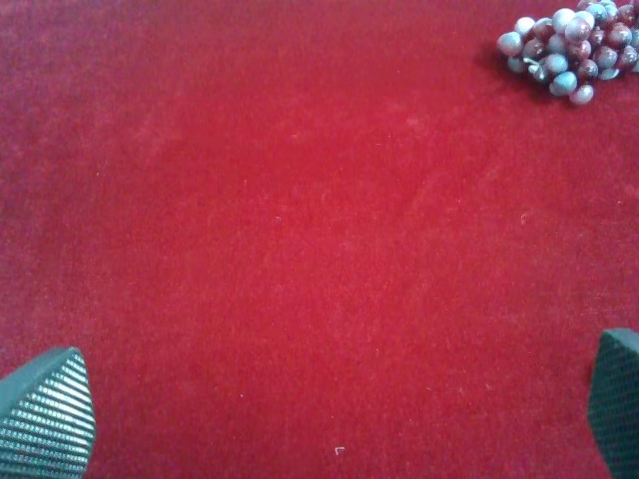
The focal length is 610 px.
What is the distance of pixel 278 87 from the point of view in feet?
1.702

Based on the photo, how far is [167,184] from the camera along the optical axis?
0.457 metres

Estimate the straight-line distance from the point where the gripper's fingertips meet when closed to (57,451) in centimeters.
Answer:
5.2

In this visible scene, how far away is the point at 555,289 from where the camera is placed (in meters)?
0.418

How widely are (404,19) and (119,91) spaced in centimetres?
26.8

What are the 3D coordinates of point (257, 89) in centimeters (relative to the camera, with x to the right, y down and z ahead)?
(-5.6, -12.9, 51.7)

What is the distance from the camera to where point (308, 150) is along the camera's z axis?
48.1cm

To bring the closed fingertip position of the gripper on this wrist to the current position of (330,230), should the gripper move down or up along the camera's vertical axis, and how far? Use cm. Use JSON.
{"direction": "up", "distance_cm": 3.6}

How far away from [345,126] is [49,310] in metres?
0.260

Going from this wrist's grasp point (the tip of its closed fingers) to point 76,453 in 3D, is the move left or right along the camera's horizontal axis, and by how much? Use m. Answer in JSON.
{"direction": "left", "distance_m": 0.049}

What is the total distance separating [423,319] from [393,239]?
0.216 ft

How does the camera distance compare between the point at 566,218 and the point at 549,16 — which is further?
the point at 549,16

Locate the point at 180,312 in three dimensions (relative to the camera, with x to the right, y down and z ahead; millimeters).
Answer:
(-93, 47, 398)

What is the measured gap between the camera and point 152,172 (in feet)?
1.519

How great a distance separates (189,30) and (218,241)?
0.233m

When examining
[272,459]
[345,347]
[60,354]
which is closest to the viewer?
[60,354]

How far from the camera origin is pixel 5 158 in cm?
46.5

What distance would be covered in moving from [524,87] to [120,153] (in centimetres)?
34.1

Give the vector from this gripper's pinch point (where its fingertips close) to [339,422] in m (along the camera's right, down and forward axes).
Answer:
(0.007, 0.080, 0.242)

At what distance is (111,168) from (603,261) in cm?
36.5

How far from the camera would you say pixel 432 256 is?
42.9 centimetres

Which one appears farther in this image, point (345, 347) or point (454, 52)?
point (454, 52)

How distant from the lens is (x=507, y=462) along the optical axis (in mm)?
352

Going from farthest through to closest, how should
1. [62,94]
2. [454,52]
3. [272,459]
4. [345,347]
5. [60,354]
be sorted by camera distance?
[454,52]
[62,94]
[345,347]
[272,459]
[60,354]

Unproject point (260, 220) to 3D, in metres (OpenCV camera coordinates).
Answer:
(-0.045, -0.015, 0.442)

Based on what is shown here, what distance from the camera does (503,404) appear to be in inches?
14.62

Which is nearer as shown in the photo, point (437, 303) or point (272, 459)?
point (272, 459)
